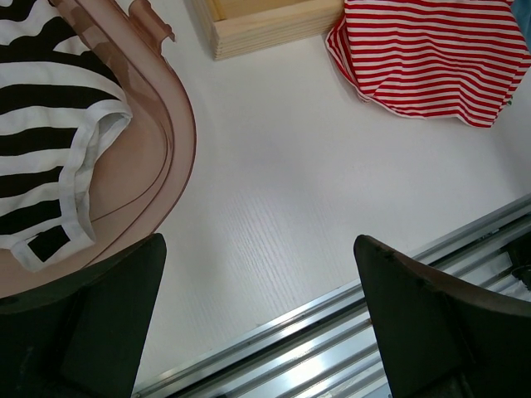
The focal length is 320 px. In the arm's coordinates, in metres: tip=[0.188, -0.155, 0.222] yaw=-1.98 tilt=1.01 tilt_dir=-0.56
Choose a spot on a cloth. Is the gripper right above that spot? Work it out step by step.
Cloth: at (65, 111)
Going straight down, the gripper lands at: (219, 243)
Offset right in the image ≈ -0.146 m
Offset up in the image ≈ 0.115 m
Image right, in the arm's axes = (cos(yaw), sin(yaw)) = (cos(-1.98), sin(-1.98)) = (-0.398, -0.917)
Image up, in the arm's axes = (-sin(yaw), cos(yaw)) = (0.917, -0.398)
Move = offset right × image right + offset up × image up = -0.146 × (-0.398, -0.917) + 0.115 × (0.917, -0.398) = (0.164, 0.088) m
New position = tip + move = (0.188, -0.155) + (0.164, 0.088) = (0.352, -0.067) m
Distance to move = √(0.164² + 0.088²) = 0.186 m
Lined up (within 0.02 m)? 0.186 ≥ 0.02, so no
